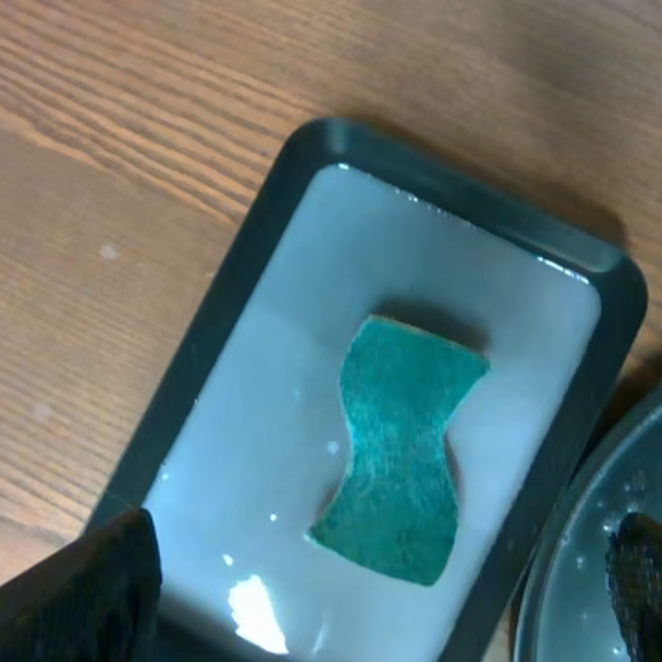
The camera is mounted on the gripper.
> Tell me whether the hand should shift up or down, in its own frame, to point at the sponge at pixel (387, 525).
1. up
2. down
2
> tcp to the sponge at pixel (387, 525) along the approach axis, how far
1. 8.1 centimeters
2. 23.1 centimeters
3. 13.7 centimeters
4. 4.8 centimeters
3
